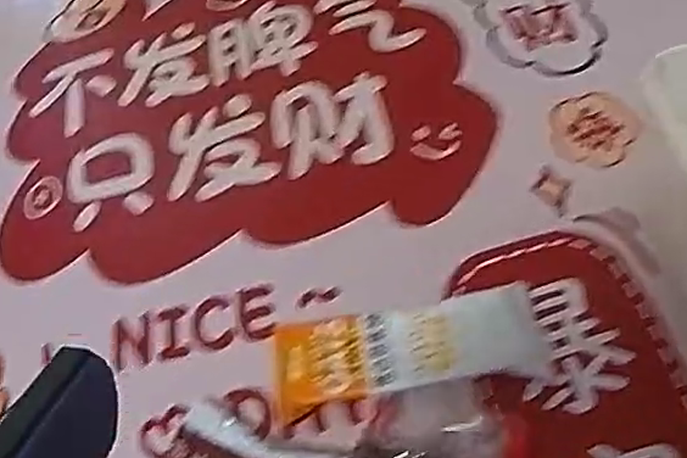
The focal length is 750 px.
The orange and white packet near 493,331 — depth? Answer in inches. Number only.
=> 12.7
